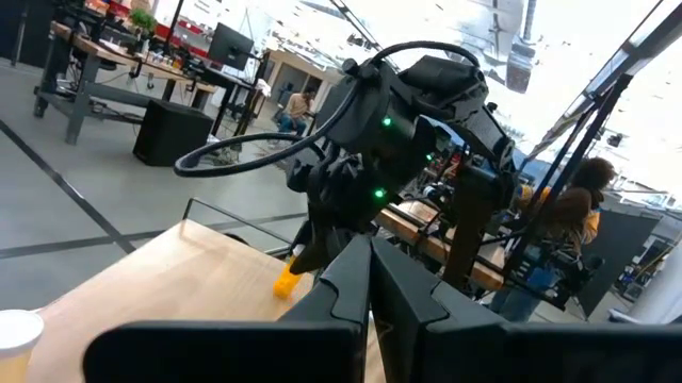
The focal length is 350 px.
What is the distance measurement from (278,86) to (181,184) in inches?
107.09

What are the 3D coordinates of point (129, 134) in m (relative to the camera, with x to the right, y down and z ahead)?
(-2.240, -0.627, 3.590)

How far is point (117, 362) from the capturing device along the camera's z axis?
34 millimetres

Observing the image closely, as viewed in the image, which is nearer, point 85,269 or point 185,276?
point 185,276

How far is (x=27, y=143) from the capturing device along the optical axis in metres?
2.519

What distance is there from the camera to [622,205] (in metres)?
4.174

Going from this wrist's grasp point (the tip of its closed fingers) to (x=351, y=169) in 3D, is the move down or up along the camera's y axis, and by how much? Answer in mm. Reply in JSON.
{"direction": "up", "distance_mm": 42}

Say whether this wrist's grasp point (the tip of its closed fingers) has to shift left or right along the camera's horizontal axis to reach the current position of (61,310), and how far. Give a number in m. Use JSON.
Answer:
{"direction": "left", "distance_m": 0.226}

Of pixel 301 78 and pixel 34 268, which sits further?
pixel 301 78

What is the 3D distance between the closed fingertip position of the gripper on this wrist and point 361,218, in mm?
223

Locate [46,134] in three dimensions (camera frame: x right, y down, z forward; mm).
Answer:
(-2405, -484, 2766)

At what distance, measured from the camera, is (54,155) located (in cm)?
252.9

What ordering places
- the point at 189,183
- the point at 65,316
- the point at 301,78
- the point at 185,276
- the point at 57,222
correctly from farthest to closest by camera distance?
the point at 301,78 > the point at 189,183 > the point at 57,222 > the point at 185,276 > the point at 65,316

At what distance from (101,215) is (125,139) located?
1.608 metres

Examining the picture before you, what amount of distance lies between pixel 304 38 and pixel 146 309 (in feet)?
17.720

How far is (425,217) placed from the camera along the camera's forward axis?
195.4 centimetres

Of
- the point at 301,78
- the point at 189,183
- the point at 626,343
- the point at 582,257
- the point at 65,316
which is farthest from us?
the point at 301,78

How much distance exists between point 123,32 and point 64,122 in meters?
0.996

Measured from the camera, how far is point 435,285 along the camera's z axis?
0.231 ft

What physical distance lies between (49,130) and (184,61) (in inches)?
53.29

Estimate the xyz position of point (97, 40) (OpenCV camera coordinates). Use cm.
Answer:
(-206.3, -129.0, 286.6)

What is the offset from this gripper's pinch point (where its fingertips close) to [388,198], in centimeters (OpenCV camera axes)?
(3.3, -1.5, 21.8)

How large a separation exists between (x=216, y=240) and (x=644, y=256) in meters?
5.001

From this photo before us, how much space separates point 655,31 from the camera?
185.9 centimetres

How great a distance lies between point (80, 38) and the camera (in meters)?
2.735

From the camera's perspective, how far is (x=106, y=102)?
3271mm

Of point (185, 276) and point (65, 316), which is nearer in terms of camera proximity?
point (65, 316)
